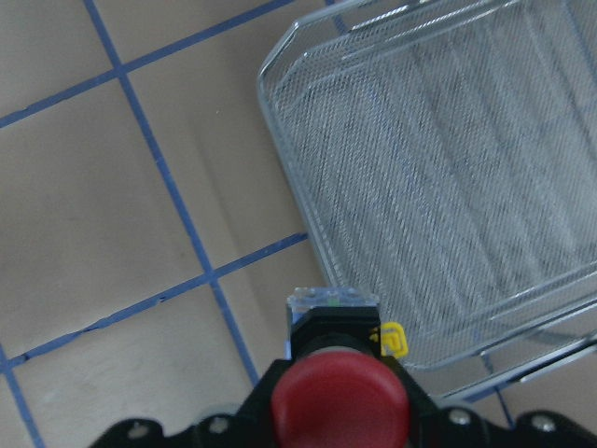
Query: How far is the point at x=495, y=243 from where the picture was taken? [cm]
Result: Approximately 46.6 centimeters.
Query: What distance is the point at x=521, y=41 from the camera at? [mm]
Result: Somewhere near 466 millimeters.
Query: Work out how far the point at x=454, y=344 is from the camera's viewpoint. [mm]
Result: Approximately 463 millimeters.
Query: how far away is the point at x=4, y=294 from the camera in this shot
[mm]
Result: About 458 millimeters.
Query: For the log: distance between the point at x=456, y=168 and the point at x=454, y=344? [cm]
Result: About 19.0 centimeters, straight-line.
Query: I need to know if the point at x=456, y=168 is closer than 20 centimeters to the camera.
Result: No.
